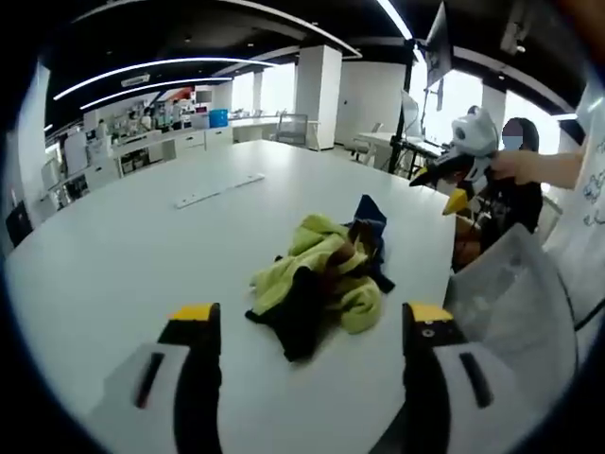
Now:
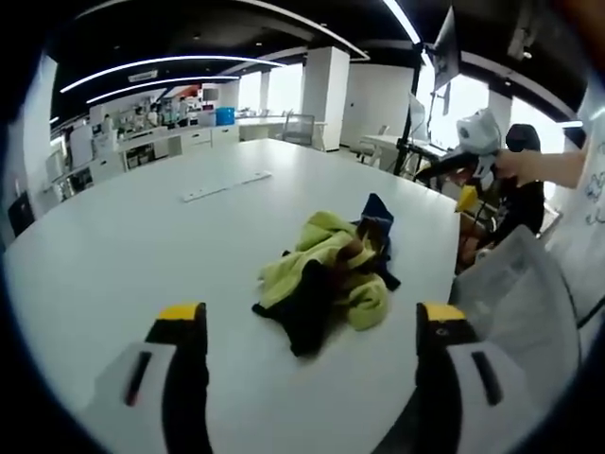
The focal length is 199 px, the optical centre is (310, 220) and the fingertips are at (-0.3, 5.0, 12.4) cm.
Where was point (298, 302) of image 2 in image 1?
[288, 309]
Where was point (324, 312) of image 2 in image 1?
[317, 317]
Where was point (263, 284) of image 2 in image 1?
[255, 290]
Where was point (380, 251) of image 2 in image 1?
[373, 254]
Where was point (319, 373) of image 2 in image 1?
[314, 377]
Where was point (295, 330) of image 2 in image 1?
[287, 336]
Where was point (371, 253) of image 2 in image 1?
[364, 257]
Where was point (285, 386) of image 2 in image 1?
[280, 391]
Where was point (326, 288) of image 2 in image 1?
[317, 294]
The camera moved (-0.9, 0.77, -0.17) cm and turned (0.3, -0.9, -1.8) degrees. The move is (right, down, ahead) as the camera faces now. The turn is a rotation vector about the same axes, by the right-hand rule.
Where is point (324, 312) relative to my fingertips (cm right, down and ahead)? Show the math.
In image 1: (317, 317)
Lens distortion: small
Corrected for the turn = (317, 317) rotated by (-0.3, 0.9, 1.8) degrees = (317, 319)
Shift in x = 317 - 324 = -7 px, too small to triangulate
Depth by eye ≈ 20.6 cm
Right of the camera ≈ 1.6 cm
Down from the camera ≈ 10.3 cm
From the fingertips = (right, down, depth) - fingertips = (1.6, 10.3, 20.6) - (-0.3, 5.0, 12.4) = (1.9, 5.3, 8.2) cm
Between the fingers? no
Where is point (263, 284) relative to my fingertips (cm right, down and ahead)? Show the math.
In image 1: (255, 290)
Lens distortion: small
Corrected for the turn = (255, 290) rotated by (-0.3, 0.9, 1.8) degrees = (256, 289)
Shift in x = 256 - 263 = -7 px, too small to triangulate
Depth by eye ≈ 26.1 cm
Right of the camera ≈ -6.5 cm
Down from the camera ≈ 8.8 cm
From the fingertips = (right, down, depth) - fingertips = (-6.5, 8.8, 26.1) - (-0.3, 5.0, 12.4) = (-6.2, 3.8, 13.7) cm
Between the fingers? no
